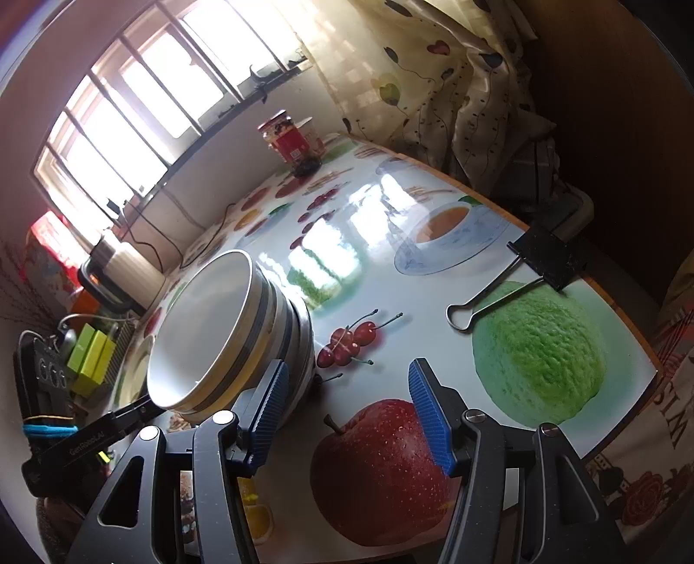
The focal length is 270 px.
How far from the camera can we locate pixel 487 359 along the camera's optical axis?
0.124 metres

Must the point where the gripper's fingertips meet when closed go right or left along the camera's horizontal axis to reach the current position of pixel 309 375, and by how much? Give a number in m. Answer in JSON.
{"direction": "left", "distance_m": 0.023}

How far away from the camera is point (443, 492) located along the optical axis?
3.69 inches

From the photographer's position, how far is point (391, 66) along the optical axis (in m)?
0.374

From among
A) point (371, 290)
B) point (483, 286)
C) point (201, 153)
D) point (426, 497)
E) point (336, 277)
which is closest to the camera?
point (426, 497)

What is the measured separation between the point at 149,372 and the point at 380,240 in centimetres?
21.5

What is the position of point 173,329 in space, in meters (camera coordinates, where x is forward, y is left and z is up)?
(0.173, 0.133, -0.027)

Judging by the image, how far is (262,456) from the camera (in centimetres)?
7.0

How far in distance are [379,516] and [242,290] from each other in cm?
16.0

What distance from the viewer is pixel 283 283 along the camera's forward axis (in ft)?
0.906

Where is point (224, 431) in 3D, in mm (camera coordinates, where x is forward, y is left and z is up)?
(68, 37, -42)

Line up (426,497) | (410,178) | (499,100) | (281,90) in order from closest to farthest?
1. (426,497)
2. (410,178)
3. (499,100)
4. (281,90)

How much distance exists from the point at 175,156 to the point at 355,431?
0.845m

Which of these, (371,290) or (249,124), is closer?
(371,290)

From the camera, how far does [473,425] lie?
0.068 metres

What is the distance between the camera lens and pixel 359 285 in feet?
0.700

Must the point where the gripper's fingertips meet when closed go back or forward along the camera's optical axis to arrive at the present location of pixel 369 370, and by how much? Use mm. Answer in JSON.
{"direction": "forward", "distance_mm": 32}

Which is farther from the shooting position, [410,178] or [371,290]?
[410,178]

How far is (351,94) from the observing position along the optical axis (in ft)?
1.546

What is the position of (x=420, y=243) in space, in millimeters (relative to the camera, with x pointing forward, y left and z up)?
(204, -59, 41)

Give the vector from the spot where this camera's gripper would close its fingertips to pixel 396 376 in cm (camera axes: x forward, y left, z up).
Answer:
(2.0, -2.8, -1.1)

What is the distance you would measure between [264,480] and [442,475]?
0.119 meters

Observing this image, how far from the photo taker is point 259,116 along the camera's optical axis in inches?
22.18

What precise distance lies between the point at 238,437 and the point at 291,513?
4.09 inches

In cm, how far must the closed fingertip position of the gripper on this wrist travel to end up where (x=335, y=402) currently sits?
4.4

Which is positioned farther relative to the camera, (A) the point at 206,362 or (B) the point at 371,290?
(B) the point at 371,290

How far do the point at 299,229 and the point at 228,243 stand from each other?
22.3 centimetres
